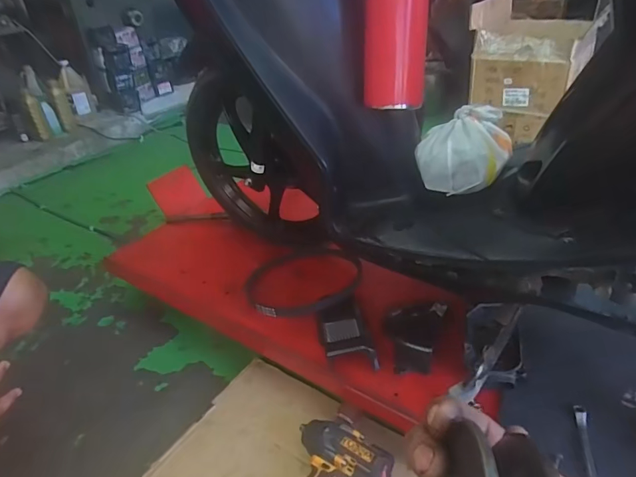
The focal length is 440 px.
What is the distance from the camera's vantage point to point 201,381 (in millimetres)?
994

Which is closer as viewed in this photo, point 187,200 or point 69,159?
point 187,200

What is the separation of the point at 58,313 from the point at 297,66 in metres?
1.030

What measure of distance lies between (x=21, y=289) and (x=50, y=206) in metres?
1.285

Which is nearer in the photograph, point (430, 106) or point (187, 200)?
point (187, 200)

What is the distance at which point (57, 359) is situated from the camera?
1102 millimetres

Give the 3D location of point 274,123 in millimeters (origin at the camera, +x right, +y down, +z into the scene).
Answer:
(-72, -190, 734)

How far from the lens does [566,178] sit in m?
0.580

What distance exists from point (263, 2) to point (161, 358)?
0.823 metres

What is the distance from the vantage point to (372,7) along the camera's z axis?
2.061 feet

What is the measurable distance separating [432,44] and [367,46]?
2.118m

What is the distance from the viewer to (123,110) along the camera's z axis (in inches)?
101.85

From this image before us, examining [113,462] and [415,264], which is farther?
[113,462]

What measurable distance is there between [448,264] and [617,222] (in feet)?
0.662

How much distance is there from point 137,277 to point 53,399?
32.3 centimetres

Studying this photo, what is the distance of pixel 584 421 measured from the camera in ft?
2.222

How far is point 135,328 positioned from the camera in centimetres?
117.3

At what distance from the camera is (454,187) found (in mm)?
738

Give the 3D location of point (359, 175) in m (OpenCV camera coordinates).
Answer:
(0.074, -0.110, 0.781)

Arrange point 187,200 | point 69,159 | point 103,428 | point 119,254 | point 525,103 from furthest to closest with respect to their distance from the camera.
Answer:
point 69,159 → point 525,103 → point 187,200 → point 119,254 → point 103,428

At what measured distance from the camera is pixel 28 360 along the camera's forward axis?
1.113m

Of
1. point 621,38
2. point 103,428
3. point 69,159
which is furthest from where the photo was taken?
point 69,159

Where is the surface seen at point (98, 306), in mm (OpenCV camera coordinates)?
(-637, 197, 1288)
